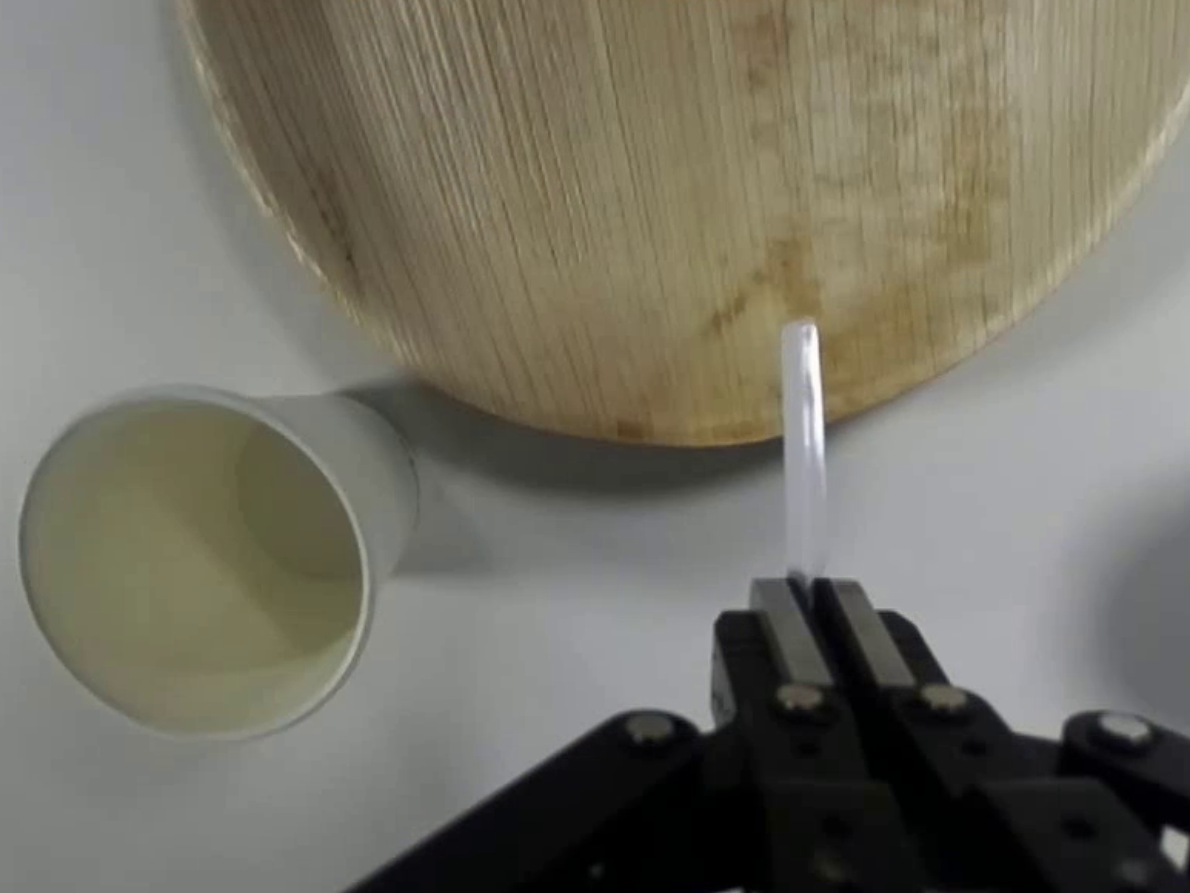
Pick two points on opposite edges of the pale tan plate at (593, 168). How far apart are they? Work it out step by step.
Physical size ≈ 20.7 cm
Edges: (268, 207), (1123, 207)
Size in the image = 1123 − 268 = 855 px
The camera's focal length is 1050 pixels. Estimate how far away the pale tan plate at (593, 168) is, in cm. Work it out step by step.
Distance from the camera = focal length × physical size ÷ size in the image = 1050 × 20.7 ÷ 855 = 25.4 cm
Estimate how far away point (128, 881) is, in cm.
34.4
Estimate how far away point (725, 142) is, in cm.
27.4
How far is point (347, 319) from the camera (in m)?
0.296
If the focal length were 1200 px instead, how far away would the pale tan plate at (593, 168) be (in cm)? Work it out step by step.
Distance from the camera = focal length × physical size ÷ size in the image = 1200 × 20.7 ÷ 855 = 29.1 cm
